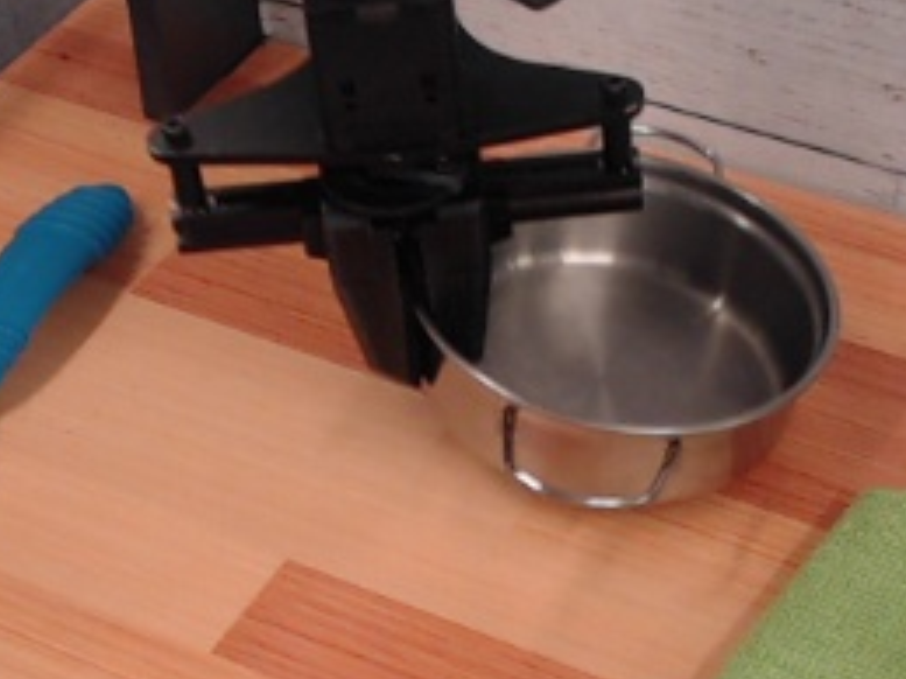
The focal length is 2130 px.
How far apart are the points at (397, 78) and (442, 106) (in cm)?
1.2
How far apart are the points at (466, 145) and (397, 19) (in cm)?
3.4
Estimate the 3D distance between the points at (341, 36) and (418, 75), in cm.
1.8
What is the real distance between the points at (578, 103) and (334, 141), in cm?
5.2
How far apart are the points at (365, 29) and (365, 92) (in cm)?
1.5
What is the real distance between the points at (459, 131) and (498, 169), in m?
0.023
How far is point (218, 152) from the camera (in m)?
0.440
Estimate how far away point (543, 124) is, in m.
0.441
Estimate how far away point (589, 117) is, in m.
0.442
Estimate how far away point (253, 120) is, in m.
0.446
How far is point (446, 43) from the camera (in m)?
0.421
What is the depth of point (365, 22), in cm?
41.5
